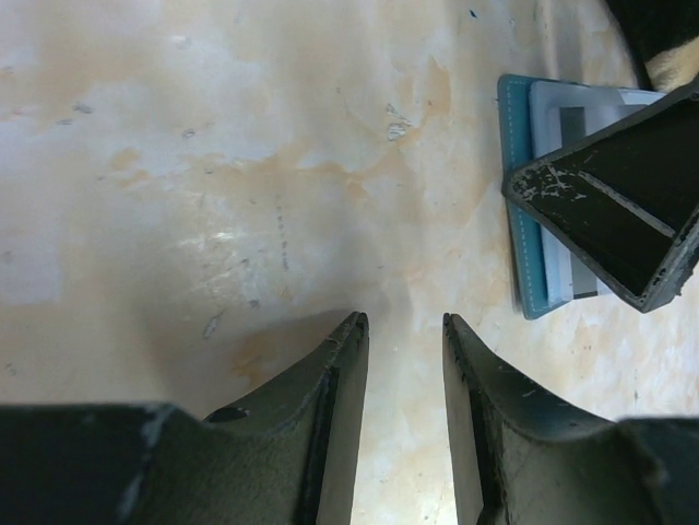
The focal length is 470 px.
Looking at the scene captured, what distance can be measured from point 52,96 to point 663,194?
16.2 cm

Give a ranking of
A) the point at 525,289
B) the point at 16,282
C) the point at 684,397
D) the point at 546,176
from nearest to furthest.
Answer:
the point at 16,282 < the point at 546,176 < the point at 525,289 < the point at 684,397

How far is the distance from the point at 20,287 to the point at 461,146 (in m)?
0.142

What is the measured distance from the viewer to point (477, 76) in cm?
18.1

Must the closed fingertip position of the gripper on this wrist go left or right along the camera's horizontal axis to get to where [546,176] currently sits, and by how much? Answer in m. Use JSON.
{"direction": "right", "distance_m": 0.059}

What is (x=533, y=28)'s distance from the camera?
20.1 cm

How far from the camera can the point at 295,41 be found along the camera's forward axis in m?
0.137

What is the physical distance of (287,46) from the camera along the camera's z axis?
0.445ft

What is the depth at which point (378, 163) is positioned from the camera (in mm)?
156

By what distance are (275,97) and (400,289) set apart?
0.074 m

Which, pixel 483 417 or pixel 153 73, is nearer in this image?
pixel 483 417

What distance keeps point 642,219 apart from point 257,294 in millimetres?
120

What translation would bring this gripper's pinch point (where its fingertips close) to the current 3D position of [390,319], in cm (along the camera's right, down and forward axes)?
(-0.2, 0.0, 1.4)

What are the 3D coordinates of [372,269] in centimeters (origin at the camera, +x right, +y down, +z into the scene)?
(0.8, 0.2, 15.7)

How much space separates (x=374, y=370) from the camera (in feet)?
0.525

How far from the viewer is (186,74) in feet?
0.396

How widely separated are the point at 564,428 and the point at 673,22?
0.832 ft

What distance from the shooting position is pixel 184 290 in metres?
0.123

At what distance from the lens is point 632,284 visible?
0.446ft

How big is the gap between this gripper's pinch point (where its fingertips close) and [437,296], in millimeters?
32

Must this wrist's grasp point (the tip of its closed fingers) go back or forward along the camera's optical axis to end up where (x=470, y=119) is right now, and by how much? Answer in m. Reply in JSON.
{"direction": "forward", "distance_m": 0.032}

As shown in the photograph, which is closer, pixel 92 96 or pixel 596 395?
pixel 92 96

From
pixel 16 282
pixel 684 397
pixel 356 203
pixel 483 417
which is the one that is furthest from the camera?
pixel 684 397

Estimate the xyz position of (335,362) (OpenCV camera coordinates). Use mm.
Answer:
(-3, 21, 99)

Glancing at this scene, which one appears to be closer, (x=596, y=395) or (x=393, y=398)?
(x=393, y=398)

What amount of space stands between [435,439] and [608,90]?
7.28 inches

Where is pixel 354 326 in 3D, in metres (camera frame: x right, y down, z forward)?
(0.002, 0.017, 0.126)
